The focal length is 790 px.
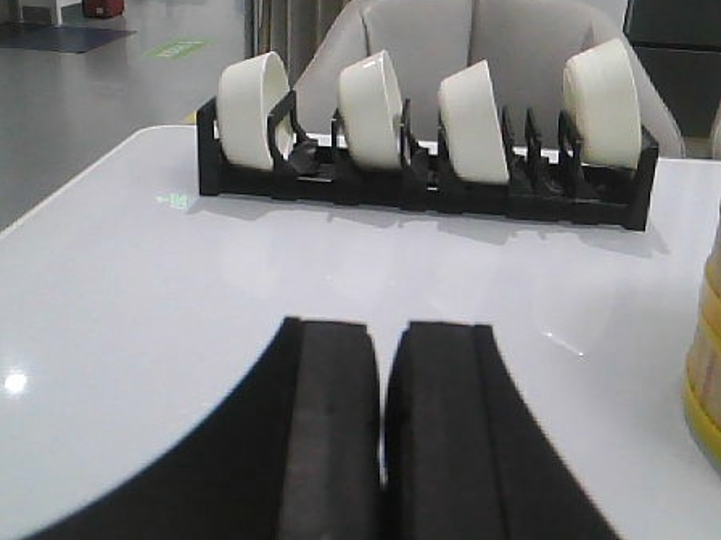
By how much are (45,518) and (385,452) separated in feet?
1.05

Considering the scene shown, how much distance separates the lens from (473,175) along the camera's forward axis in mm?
693

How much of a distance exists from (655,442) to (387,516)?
15.23 inches

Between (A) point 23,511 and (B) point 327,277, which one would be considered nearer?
(A) point 23,511

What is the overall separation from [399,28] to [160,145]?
1.163 ft

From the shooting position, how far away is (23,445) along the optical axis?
411mm

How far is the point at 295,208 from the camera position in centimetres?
70.5

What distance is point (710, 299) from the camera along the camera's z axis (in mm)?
420

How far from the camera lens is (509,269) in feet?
2.01

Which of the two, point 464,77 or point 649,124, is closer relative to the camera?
point 464,77

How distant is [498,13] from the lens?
100.6 centimetres

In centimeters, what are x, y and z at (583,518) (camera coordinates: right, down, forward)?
(2.2, 2.4, 8.0)

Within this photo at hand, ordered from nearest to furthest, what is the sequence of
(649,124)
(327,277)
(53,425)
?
(53,425)
(327,277)
(649,124)

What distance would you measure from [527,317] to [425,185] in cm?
19.8

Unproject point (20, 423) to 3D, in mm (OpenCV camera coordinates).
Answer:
(-176, 79, 426)

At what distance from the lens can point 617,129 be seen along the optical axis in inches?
25.87

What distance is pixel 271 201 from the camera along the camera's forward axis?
0.72 metres

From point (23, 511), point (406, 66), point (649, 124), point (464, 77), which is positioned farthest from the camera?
point (406, 66)

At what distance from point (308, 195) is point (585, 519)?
0.65 metres

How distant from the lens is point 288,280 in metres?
0.58

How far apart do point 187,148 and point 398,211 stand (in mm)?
270

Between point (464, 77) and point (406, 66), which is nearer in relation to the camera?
point (464, 77)

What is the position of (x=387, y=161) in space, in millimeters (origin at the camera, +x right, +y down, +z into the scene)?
(24, -98, 707)
